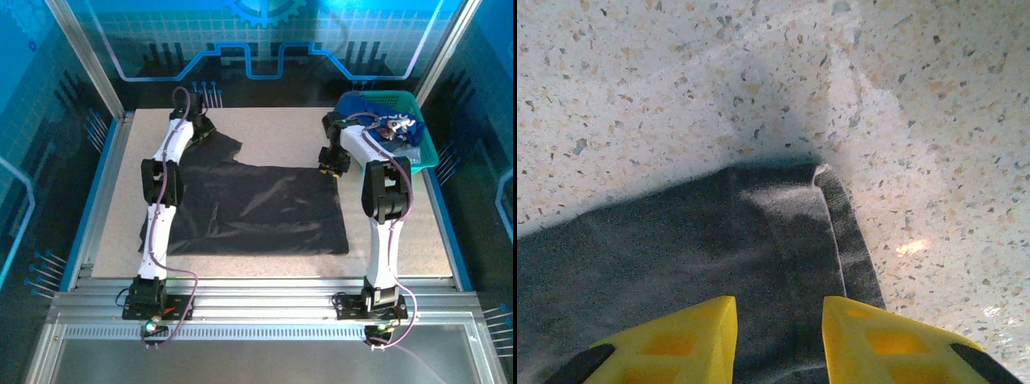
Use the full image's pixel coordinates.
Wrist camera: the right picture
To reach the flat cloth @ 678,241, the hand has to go left.
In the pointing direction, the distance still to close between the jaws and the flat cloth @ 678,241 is 3.1 cm.
